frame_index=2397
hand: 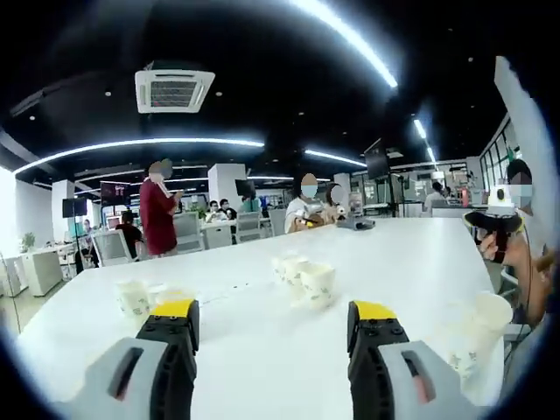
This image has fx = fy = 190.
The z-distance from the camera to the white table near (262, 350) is 22 cm.
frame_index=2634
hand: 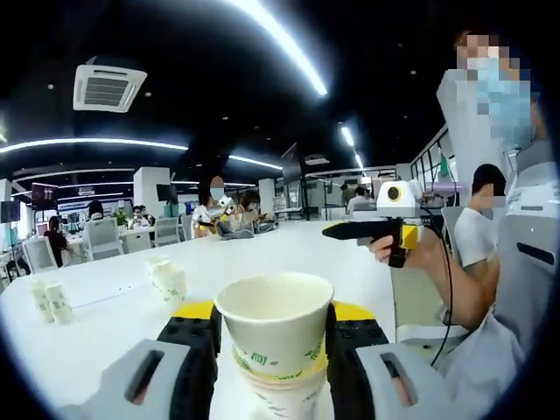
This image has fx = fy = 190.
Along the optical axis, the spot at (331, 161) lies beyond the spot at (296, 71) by 382 cm.
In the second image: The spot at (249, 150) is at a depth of 481 cm.
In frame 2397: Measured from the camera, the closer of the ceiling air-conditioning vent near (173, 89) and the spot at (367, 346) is the spot at (367, 346).
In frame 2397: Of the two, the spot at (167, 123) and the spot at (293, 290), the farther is the spot at (167, 123).
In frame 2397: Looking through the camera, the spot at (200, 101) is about 204 cm away.
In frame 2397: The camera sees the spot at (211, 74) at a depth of 152 cm.
